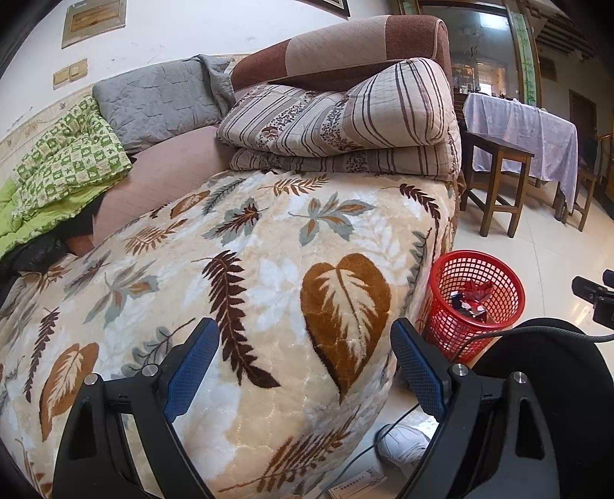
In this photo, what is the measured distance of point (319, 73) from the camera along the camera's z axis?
669mm

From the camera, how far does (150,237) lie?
0.443m

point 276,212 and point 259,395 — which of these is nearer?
point 259,395

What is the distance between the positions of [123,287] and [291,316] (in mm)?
292

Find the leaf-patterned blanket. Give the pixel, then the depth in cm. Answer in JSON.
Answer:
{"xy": [238, 276], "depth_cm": 28.6}

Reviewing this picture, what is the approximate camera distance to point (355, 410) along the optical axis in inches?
9.08

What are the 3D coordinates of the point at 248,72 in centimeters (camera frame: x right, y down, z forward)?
(-26.9, -86.5, 84.7)

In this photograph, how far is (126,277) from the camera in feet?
1.059

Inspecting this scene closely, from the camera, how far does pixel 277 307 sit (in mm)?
239

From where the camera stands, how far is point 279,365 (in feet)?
0.620

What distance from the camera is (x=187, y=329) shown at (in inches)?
8.62

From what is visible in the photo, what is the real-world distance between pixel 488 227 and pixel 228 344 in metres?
1.263

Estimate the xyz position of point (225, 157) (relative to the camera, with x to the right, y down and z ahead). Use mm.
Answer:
(-304, -372, 803)

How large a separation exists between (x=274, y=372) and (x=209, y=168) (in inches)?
30.93

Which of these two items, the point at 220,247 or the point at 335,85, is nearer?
the point at 220,247

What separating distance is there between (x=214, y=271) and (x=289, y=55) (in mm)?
894

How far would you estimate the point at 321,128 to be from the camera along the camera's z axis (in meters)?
0.508

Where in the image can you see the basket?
(507, 303)
